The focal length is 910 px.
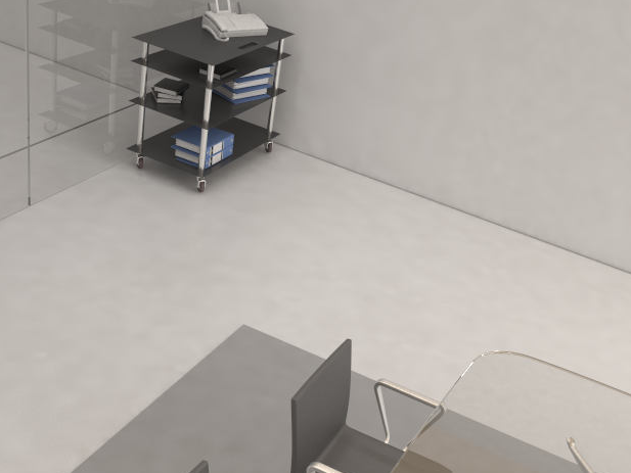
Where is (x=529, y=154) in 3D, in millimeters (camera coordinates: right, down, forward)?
(1377, -529, 5780)

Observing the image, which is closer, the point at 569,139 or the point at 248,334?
the point at 248,334

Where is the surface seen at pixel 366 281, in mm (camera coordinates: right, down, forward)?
(292, 257, 5161)

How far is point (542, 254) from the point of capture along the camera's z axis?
578 cm

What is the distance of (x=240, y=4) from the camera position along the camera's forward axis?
20.9ft

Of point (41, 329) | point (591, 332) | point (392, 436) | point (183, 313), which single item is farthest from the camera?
point (591, 332)

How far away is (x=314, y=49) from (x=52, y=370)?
10.0 feet

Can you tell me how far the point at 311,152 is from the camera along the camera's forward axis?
21.5 ft

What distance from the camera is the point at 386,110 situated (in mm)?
6142

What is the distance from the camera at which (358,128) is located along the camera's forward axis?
6293 millimetres

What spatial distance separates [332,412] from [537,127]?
10.2ft

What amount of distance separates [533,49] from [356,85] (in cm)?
125

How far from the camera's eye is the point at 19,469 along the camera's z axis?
3563mm

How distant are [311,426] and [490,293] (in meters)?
2.44

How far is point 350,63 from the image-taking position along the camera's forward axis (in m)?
6.14

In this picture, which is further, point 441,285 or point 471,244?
point 471,244

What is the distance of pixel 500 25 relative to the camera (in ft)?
18.2

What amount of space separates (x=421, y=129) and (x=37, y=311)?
2811 mm

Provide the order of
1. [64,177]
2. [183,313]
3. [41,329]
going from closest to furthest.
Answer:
[41,329] → [183,313] → [64,177]

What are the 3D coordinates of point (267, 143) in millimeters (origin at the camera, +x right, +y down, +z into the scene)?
(-331, -648, 6416)

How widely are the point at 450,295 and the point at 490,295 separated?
0.26 metres

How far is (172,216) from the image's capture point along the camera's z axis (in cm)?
548

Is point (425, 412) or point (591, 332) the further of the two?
point (591, 332)
